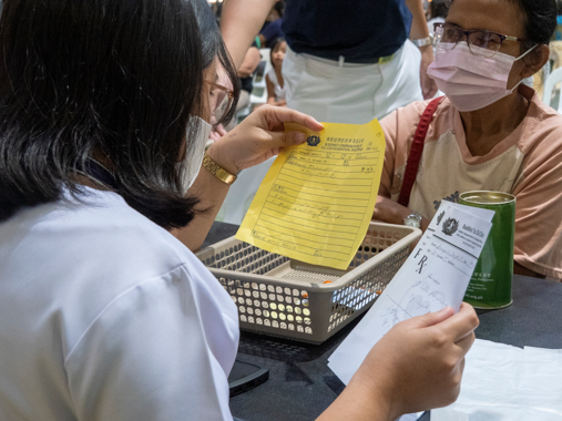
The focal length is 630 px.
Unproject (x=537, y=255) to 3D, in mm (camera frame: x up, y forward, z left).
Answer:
(-90, 1261, -515)

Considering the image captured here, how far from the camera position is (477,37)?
1452 mm

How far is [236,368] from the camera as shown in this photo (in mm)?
849

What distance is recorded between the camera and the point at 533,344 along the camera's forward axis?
890 millimetres

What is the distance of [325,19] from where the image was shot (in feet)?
6.45

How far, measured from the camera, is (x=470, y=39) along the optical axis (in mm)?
1461

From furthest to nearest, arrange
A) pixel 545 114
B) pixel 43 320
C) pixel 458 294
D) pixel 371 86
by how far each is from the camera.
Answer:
pixel 371 86, pixel 545 114, pixel 458 294, pixel 43 320

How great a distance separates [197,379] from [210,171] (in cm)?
73

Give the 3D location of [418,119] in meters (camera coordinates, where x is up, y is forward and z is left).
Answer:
(0.23, 1.57, -0.35)

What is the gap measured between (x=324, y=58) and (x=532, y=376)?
146cm

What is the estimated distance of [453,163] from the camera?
1.46 metres

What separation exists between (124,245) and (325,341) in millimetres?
481

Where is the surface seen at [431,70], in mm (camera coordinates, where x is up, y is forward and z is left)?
(350, 1556, -376)

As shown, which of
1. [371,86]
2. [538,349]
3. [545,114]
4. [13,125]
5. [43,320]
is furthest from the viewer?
[371,86]

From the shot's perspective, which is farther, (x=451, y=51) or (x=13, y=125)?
(x=451, y=51)

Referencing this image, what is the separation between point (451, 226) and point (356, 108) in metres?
1.45

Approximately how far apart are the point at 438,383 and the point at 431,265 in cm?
13

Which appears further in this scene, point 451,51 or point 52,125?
point 451,51

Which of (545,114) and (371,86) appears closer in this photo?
(545,114)

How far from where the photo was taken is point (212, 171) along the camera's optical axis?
46.9 inches

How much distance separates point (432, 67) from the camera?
1561 millimetres

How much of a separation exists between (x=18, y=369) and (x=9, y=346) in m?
0.02

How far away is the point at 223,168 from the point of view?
3.91 feet
